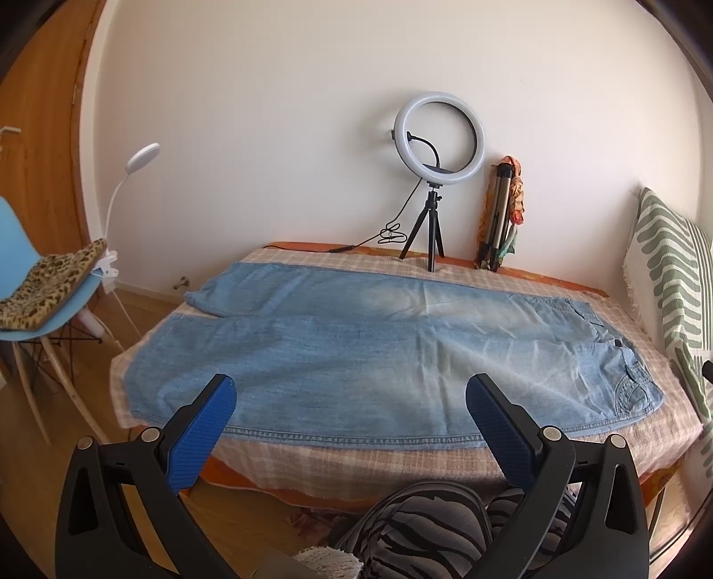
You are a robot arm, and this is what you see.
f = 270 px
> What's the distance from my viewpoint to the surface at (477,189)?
644 mm
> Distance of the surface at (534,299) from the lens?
536 mm
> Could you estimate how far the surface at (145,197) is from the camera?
855 mm
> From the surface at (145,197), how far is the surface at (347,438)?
1188 mm
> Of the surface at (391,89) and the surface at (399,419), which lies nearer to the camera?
the surface at (399,419)
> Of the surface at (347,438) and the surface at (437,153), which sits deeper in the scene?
the surface at (437,153)
